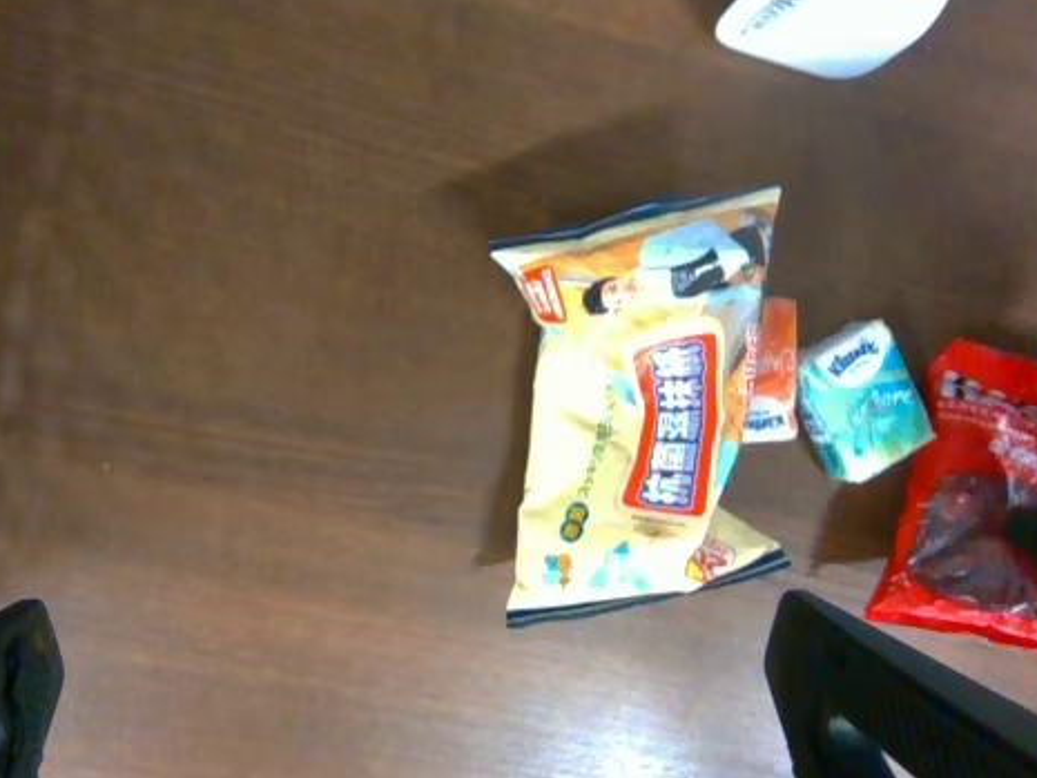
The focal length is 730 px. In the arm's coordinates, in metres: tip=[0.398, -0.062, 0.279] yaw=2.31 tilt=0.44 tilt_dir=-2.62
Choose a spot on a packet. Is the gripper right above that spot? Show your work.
Packet: at (1029, 446)
Where the gripper would land: (364, 428)
Offset right in the image ≈ 0.355 m
Offset up in the image ≈ -0.008 m
Image right, in the arm's axes = (cos(yaw), sin(yaw)) = (cos(2.31), sin(2.31)) = (-0.674, 0.739)
Image up, in the arm's axes = (-sin(yaw), cos(yaw)) = (-0.739, -0.674)
Move = offset right × image right + offset up × image up = 0.355 × (-0.674, 0.739) + (-0.008) × (-0.739, -0.674) = (-0.233, 0.268) m
Target = tip + move = (0.398, -0.062) + (-0.233, 0.268) = (0.165, 0.206) m
Length of the move = √((-0.233)² + 0.268²) = 0.355 m
Lined up (within 0.02 m)? 0.355 ≥ 0.02, so no
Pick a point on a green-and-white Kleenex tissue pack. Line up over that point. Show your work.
Green-and-white Kleenex tissue pack: at (859, 404)
Where the gripper would land: (364, 428)
Offset right in the image ≈ 0.259 m
Offset up in the image ≈ 0.014 m
Image right, in the arm's axes = (cos(yaw), sin(yaw)) = (cos(2.31), sin(2.31)) = (-0.674, 0.739)
Image up, in the arm's axes = (-sin(yaw), cos(yaw)) = (-0.739, -0.674)
Move = offset right × image right + offset up × image up = 0.259 × (-0.674, 0.739) + 0.014 × (-0.739, -0.674) = (-0.185, 0.182) m
Target = tip + move = (0.398, -0.062) + (-0.185, 0.182) = (0.213, 0.120) m
Length of the move = √((-0.185)² + 0.182²) = 0.260 m
Lined up already (within 0.02 m)? 0.260 ≥ 0.02, so no
